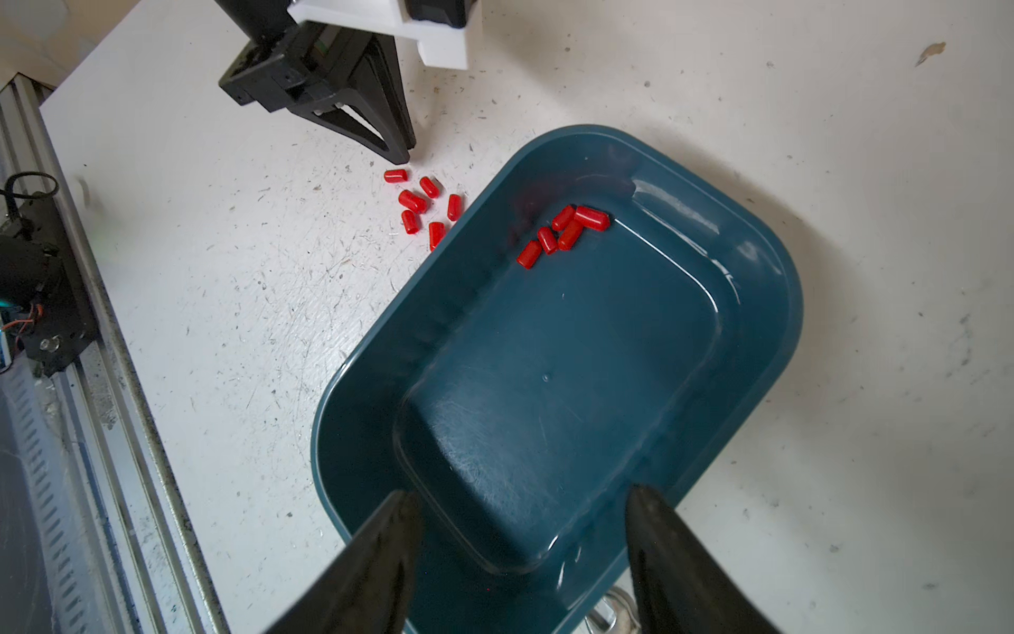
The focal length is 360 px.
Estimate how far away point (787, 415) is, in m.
0.20
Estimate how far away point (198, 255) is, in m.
0.33
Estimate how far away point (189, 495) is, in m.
0.28
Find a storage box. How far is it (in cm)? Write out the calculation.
Location: (769, 285)
Edges: (406, 283), (679, 504)
Size in the image = √((679 − 406)² + (504 − 283)²) = 351 px
True size ≈ 17.6 cm
Distance from the camera = focal length × true size ÷ size in the image = 360 × 17.6 ÷ 351 = 18.1 cm
